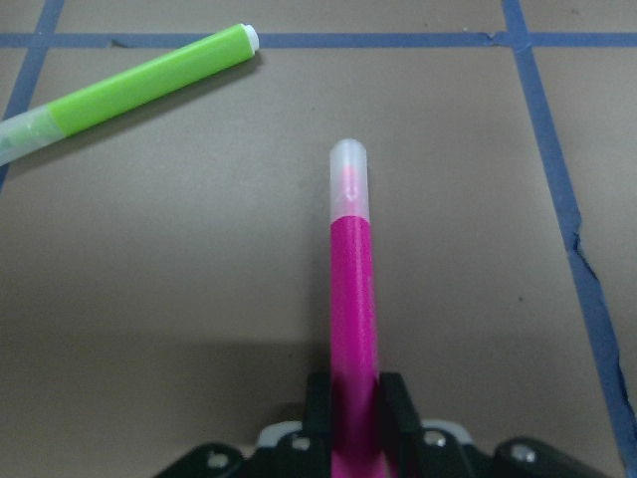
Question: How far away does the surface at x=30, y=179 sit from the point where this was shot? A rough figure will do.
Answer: 20 cm

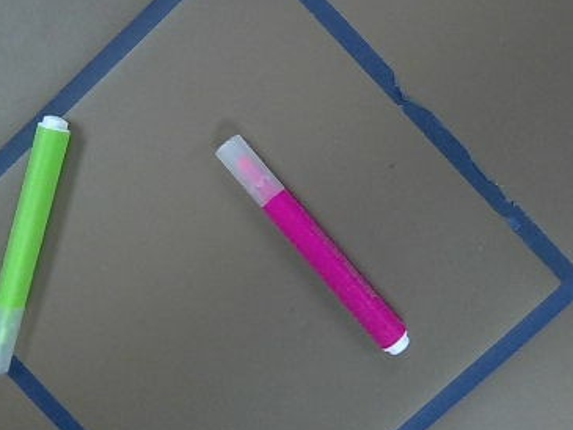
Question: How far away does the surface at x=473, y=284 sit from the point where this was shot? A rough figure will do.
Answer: 36 cm

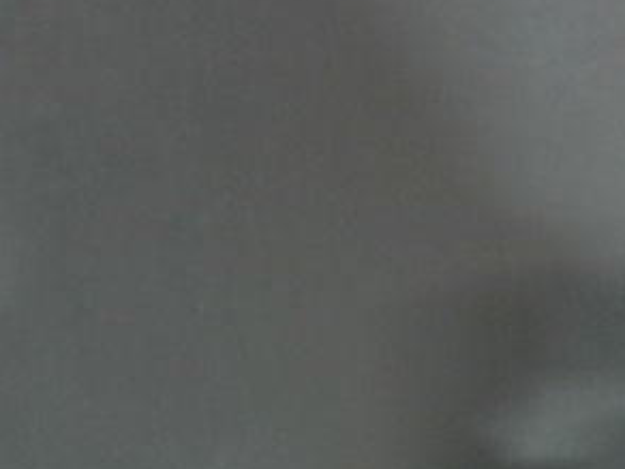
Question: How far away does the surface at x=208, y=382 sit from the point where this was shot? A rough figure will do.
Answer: 13 cm

